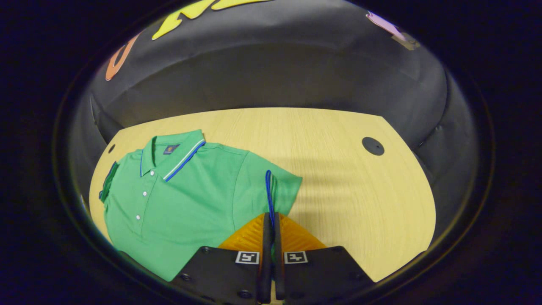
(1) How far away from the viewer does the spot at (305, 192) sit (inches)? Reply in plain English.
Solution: In this image, the depth of the spot at (305, 192) is roughly 6.4 inches.
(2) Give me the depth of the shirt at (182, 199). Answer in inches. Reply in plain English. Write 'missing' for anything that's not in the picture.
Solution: From the lens, the shirt at (182, 199) is about 5.8 inches away.
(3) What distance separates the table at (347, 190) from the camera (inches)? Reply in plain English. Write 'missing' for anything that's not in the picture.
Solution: The table at (347, 190) is at a depth of 6.2 inches.
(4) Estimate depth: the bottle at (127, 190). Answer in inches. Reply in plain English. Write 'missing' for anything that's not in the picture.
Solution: missing
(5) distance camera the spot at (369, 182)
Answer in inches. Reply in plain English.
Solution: The estimated depth of the spot at (369, 182) from the camera is 6.3 inches.
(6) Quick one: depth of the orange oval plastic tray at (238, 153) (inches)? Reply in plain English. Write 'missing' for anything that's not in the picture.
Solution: missing
